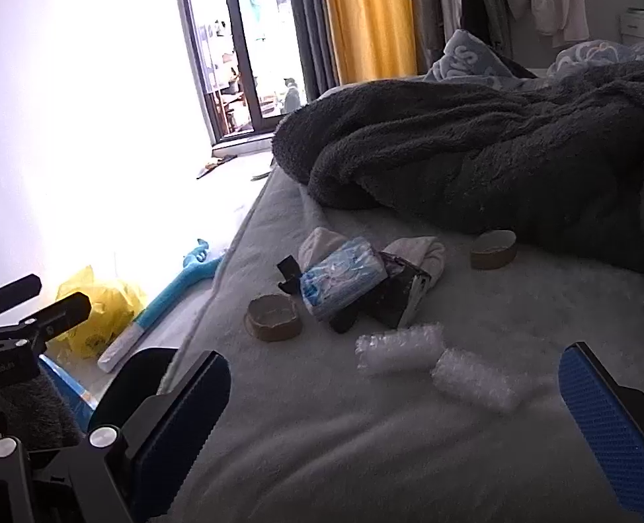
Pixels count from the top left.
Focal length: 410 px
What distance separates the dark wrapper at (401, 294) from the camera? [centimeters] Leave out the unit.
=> 33.8
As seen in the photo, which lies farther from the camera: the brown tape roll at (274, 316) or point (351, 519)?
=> brown tape roll at (274, 316)
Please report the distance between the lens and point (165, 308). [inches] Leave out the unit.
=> 49.3
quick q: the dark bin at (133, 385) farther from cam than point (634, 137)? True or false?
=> True.
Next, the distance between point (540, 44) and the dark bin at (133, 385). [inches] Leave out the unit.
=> 92.5
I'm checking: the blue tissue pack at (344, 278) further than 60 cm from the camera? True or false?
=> False.
